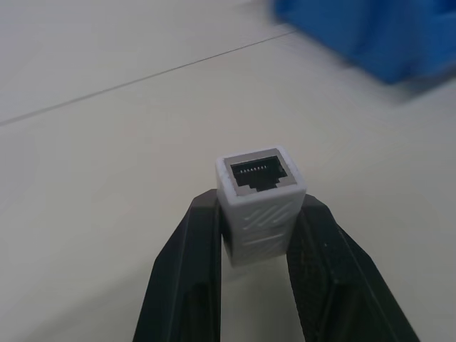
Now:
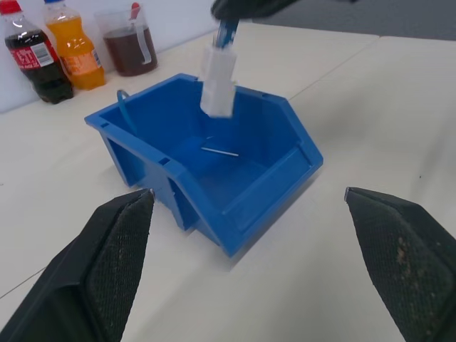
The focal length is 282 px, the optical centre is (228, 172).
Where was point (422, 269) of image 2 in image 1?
on the gripper
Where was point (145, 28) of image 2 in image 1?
out of view
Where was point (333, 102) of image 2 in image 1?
out of view
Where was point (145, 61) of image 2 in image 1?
out of view
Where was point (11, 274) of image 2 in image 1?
[127, 73]
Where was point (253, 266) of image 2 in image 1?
[406, 118]
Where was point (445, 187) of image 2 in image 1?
out of view
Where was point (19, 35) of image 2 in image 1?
out of view
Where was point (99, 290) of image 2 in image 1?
on the gripper
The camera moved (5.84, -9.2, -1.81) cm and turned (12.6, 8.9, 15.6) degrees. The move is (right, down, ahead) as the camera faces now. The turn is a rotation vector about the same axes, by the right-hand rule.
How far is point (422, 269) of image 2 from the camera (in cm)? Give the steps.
In image 1: it moves with the camera, so can't triangulate
Estimated depth: about 6.3 cm
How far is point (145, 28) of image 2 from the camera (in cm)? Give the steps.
In image 1: out of view, so can't triangulate
Estimated depth: about 57.3 cm
